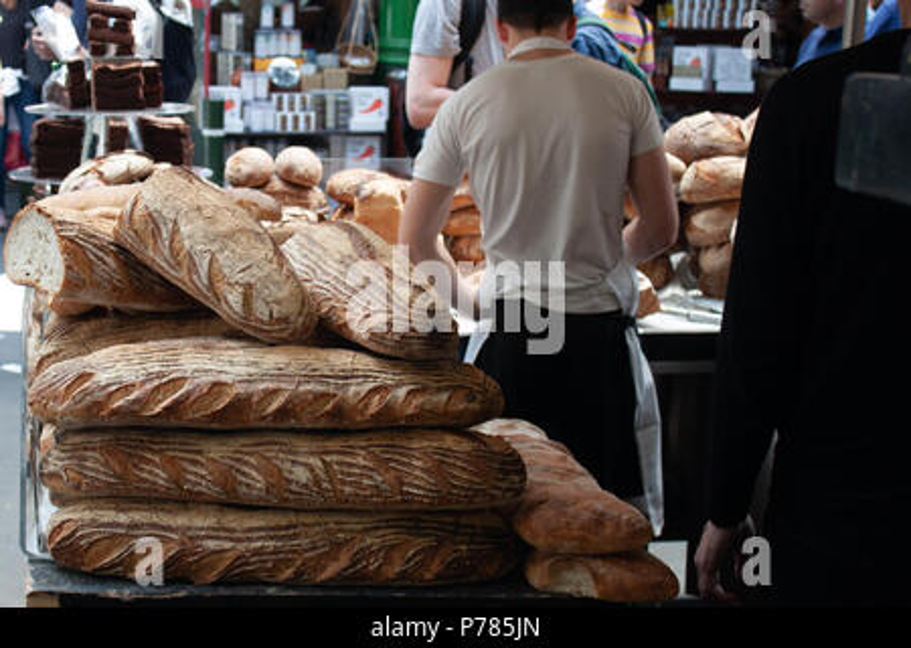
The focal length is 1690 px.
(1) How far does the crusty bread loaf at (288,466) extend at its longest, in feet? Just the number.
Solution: 2
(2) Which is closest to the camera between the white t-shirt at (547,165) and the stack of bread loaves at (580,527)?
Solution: stack of bread loaves
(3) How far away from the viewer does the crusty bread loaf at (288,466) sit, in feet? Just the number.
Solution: 7
